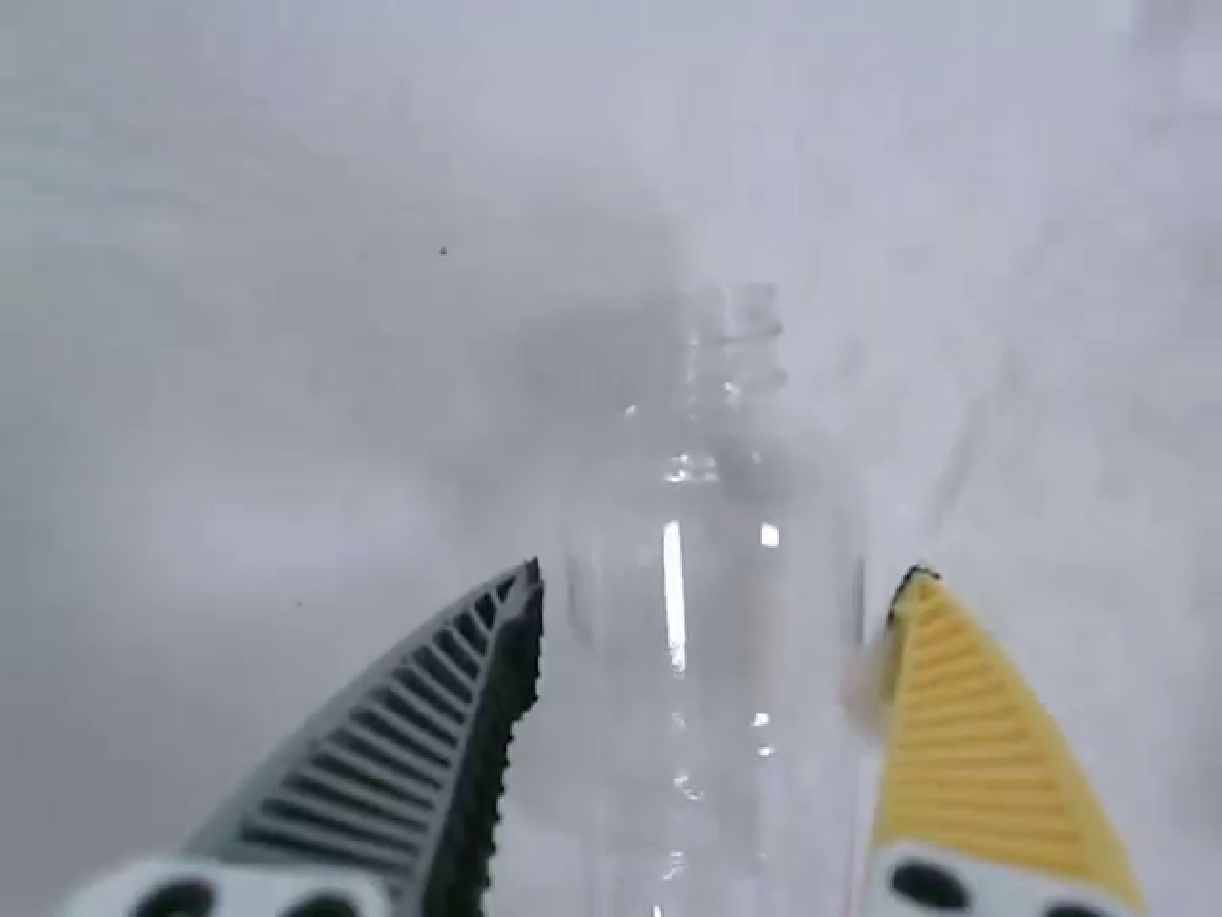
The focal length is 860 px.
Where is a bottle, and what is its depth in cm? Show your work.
Location: (701, 778)
Edges: (565, 597), (857, 605)
Size in pixels = sqrt((857 - 565)^2 + (605 - 597)^2) = 292 px
Actual size: about 4.7 cm
Depth = focal length * actual size / size in pixels = 860 * 4.7 / 292 = 13.8 cm
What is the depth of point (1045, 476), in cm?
14.0
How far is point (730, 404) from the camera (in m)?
0.14
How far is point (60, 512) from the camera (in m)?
0.15
